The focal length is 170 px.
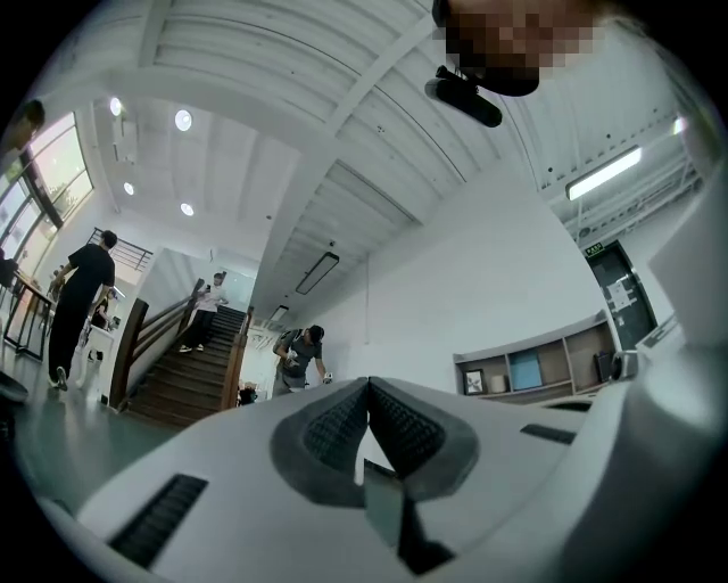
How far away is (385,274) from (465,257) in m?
0.936

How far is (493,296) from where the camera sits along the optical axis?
0.949 meters

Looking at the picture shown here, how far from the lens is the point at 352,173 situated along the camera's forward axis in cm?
141.7

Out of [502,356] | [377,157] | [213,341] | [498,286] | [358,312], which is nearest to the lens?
[502,356]

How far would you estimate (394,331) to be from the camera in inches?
61.70

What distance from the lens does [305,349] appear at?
208.0 cm

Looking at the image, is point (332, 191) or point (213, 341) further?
point (213, 341)

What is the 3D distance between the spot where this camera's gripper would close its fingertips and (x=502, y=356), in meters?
1.094

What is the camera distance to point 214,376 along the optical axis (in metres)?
2.070

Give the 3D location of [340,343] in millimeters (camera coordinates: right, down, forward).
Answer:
(-312, 693, 2274)

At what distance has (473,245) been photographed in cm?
115.8

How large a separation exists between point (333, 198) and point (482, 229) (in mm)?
1421

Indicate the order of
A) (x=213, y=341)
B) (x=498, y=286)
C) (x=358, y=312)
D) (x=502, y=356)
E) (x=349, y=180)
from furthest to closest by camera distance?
(x=213, y=341)
(x=358, y=312)
(x=349, y=180)
(x=498, y=286)
(x=502, y=356)

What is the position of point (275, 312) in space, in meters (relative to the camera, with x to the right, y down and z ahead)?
(-2.008, 0.458, 3.666)

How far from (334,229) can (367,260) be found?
63.3cm

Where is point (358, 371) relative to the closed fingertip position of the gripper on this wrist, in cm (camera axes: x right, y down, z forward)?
(-5.9, 81.3, 166.5)

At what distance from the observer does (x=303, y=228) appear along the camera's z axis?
6.492 feet

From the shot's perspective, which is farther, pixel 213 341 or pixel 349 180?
pixel 213 341

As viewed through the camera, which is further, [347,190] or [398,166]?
[347,190]

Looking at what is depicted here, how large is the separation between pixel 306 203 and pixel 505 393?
2000 mm

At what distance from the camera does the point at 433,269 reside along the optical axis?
55.60 inches

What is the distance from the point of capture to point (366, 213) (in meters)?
1.819

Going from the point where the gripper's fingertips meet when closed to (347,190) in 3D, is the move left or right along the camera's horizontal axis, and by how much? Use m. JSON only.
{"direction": "left", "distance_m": 0.169}

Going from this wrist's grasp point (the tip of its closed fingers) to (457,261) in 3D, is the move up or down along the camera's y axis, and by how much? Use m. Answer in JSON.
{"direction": "up", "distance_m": 0.300}

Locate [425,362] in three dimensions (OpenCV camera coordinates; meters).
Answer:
(0.468, 0.527, 1.194)

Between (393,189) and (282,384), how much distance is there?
2565 millimetres

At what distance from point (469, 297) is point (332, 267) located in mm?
1565
